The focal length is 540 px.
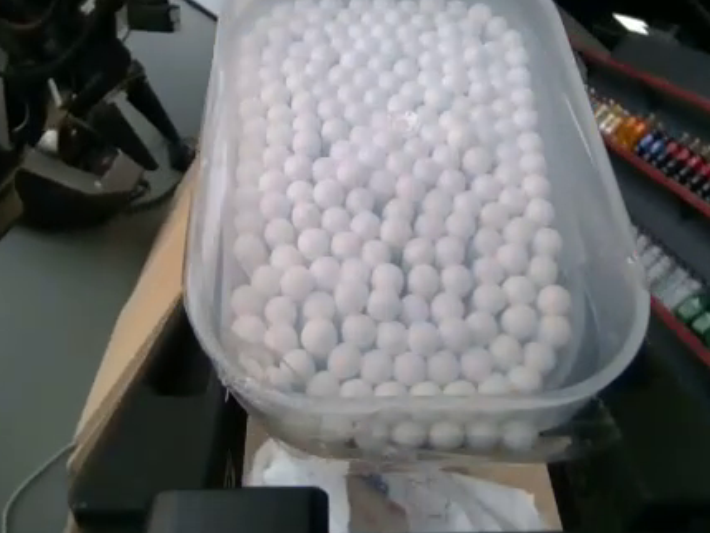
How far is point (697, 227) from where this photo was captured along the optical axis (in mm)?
2251

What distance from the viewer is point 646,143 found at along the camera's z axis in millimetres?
2617

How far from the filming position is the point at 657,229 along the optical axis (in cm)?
239.6

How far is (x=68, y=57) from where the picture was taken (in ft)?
1.456

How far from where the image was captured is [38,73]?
0.444 metres

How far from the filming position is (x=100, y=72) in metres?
0.458

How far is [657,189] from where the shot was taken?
97.85 inches

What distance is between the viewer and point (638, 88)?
284.8cm
